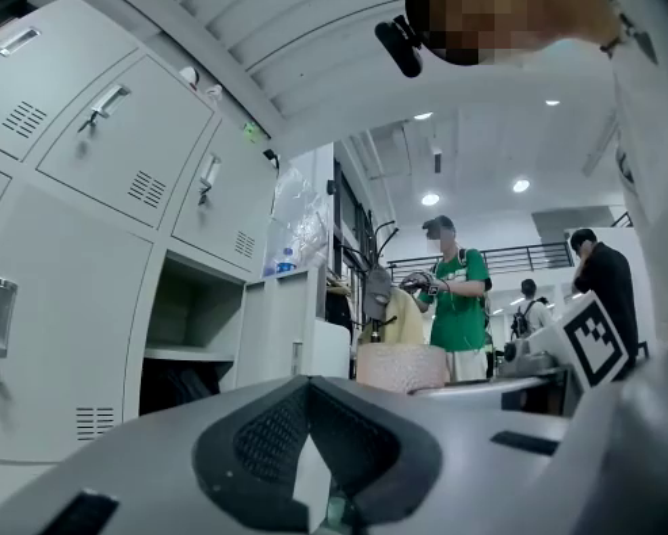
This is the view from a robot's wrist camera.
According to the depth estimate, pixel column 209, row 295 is 65.8 cm from the camera.
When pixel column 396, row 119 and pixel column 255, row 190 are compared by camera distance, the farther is pixel column 396, row 119.
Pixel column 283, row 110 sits 140.4 cm from the camera.
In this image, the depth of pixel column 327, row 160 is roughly 262.1 cm.
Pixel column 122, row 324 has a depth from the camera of 22.8 cm.
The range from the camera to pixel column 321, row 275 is 96.6 cm.
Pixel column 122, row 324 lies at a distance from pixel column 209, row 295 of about 44.2 cm.
